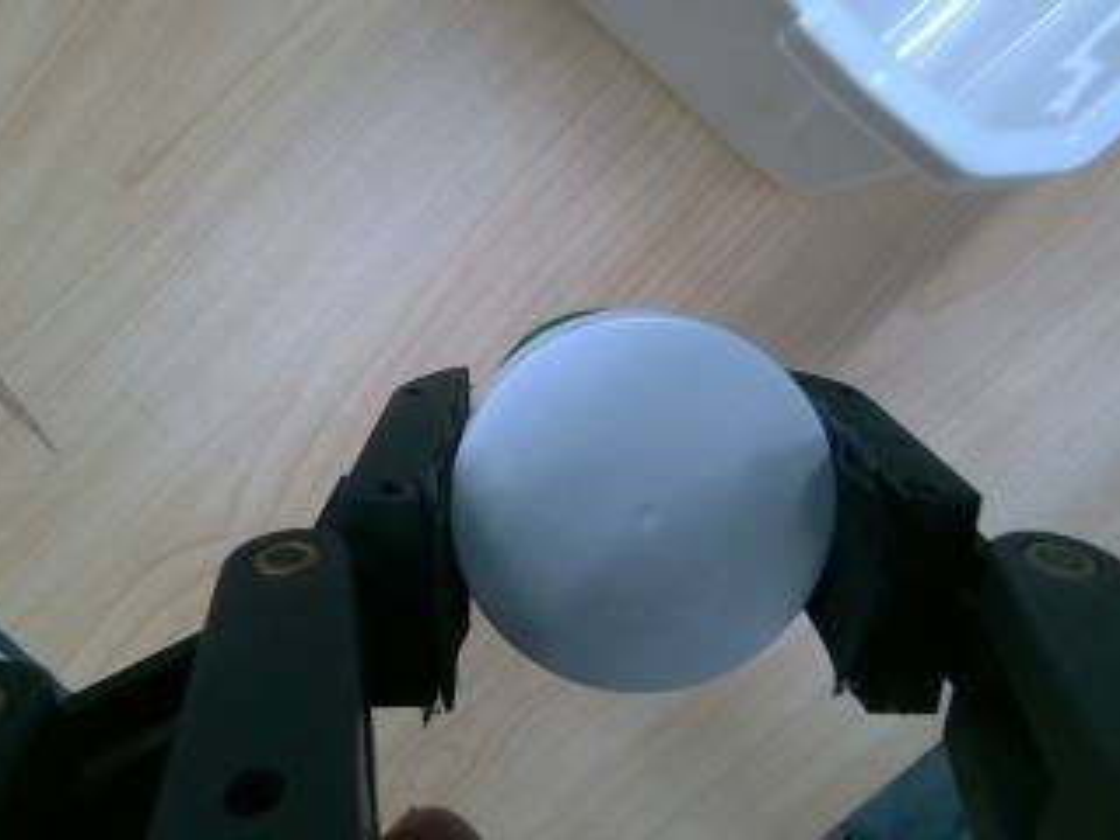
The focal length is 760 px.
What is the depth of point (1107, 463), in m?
0.261
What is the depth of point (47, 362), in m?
0.269
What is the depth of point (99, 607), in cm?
28.3
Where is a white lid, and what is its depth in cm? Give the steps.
Position in the image: (645, 474)
Opposite edges: (453, 500), (831, 500)
Apparent size = 831 - 453 = 378 px
True size ~ 4.4 cm
Depth = focal length * true size / apparent size = 760 * 4.4 / 378 = 8.8 cm
